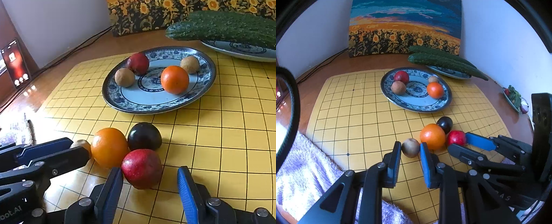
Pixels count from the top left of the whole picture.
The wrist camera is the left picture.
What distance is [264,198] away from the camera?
0.084 meters

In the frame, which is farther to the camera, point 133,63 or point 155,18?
point 155,18

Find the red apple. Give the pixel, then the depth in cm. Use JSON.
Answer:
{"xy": [142, 169], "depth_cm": 10.8}

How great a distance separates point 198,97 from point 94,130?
12.1cm

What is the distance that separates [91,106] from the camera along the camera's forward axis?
22.3 centimetres

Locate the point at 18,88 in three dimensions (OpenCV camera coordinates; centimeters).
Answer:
(-40.3, -8.9, 44.7)

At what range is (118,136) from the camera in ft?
0.449

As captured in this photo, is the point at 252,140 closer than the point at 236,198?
No

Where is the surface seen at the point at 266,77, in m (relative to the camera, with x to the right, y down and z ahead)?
(0.168, -0.051, 0.167)

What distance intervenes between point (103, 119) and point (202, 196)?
14.6 centimetres

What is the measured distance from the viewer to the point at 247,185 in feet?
0.318

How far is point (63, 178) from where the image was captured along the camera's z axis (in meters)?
0.153

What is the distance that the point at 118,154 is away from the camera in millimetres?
130

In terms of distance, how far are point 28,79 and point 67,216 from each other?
20.89 inches

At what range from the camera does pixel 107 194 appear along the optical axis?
3.24 inches

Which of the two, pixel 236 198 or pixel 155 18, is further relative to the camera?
pixel 155 18

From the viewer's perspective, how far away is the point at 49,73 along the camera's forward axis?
1.385 feet

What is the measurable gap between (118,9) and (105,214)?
1.528ft
